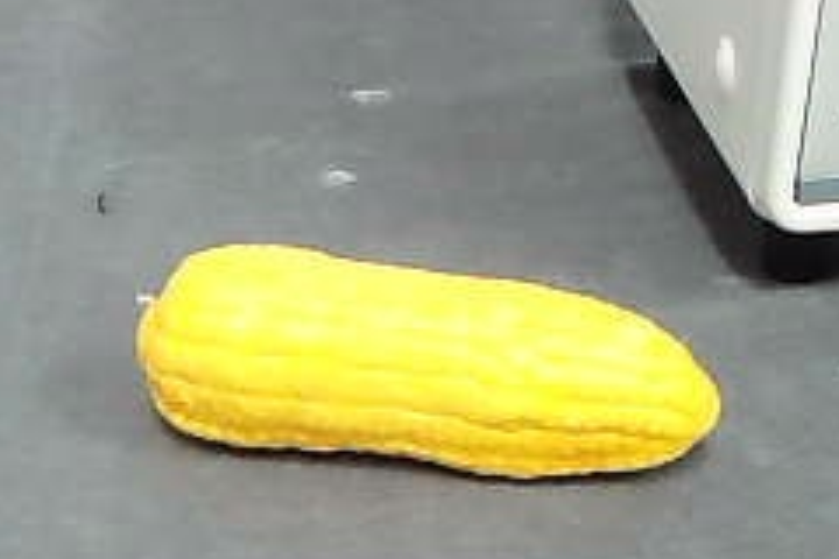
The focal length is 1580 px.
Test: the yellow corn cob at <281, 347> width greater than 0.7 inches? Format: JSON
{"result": true}

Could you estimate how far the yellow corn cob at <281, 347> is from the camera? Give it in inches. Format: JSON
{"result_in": 14.1}

